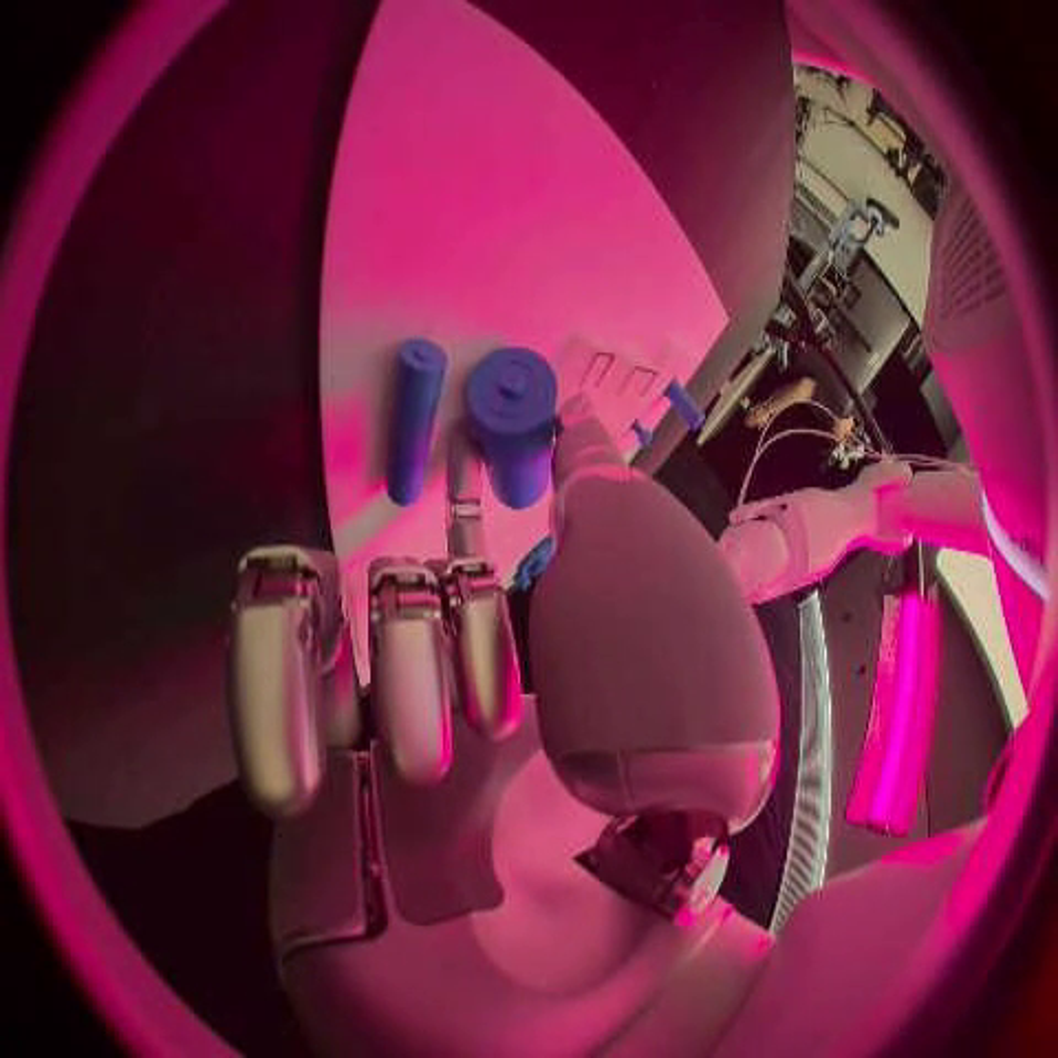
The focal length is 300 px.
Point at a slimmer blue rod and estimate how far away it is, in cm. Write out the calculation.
Pixel: (415, 422)
Opposite edges: (405, 506), (423, 339)
Size in the image = √((423 − 405)² + (506 − 339)²) = 168 px
Actual size ≈ 5.0 cm
Depth = focal length × actual size / size in the image = 300 × 5.0 / 168 = 8.9 cm
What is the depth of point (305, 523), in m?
0.100
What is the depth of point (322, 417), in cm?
7.6
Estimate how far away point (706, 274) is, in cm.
16.4
